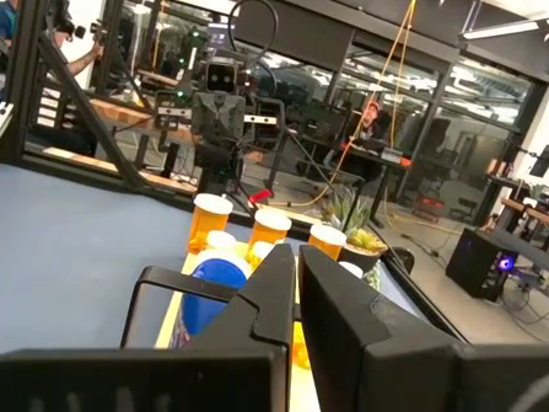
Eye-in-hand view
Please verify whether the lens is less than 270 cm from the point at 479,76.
No.
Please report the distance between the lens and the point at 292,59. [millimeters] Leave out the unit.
4107
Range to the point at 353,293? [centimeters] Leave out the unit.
7.8
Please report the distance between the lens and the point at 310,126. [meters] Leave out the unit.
4.104
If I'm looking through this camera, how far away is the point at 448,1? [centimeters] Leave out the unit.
414.8
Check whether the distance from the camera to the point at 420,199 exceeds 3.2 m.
Yes.
